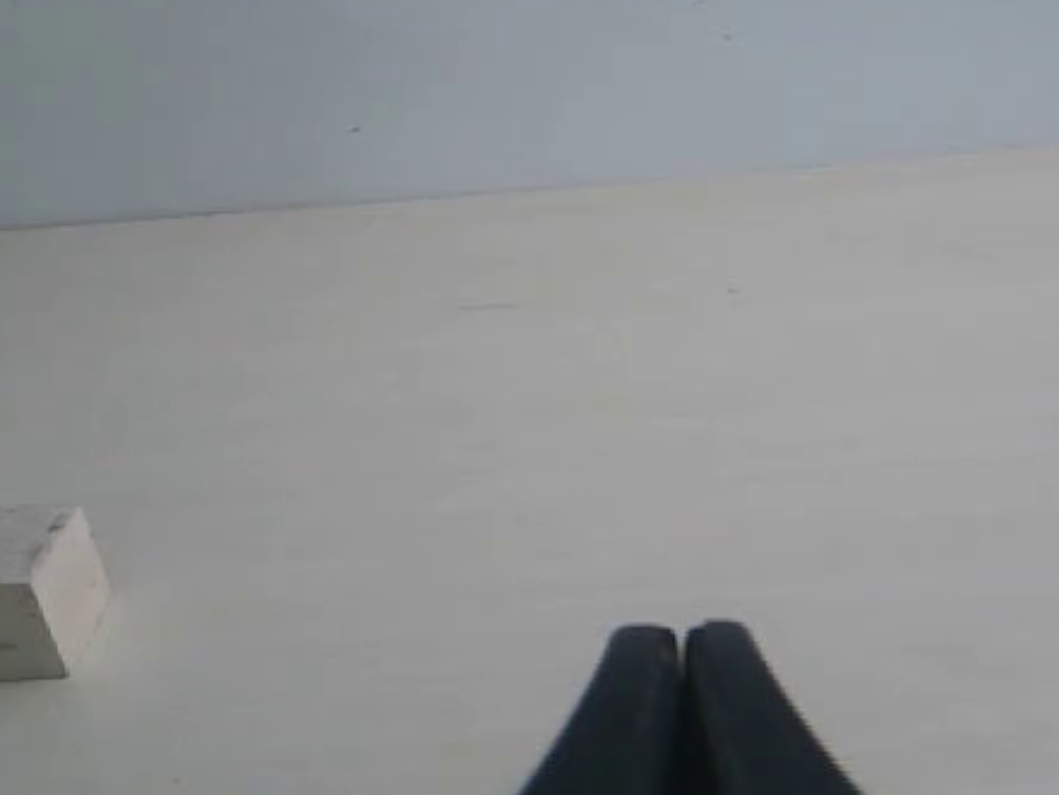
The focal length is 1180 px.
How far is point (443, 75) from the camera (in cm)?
64.4
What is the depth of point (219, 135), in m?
0.655
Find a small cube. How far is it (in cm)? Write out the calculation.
Position in the image: (6, 592)
Opposite edges: (2, 507), (9, 680)
Apparent span = √((9 − 2)² + (680 − 507)²) = 173 px
Real span ≈ 5.6 cm
Depth = focal length × real span ÷ apparent span = 1180 × 5.6 ÷ 173 = 38.2 cm
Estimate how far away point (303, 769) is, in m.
0.344
